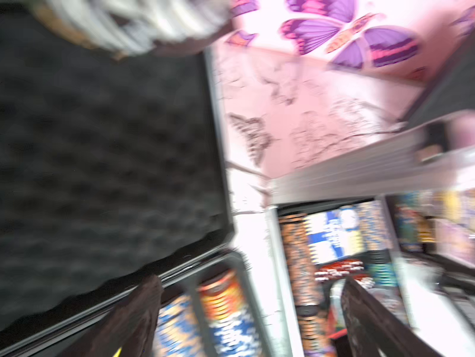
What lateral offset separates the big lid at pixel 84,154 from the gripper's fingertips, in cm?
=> Probably 12.4 cm to the left.
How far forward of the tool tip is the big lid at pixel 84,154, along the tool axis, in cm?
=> About 7.6 cm.
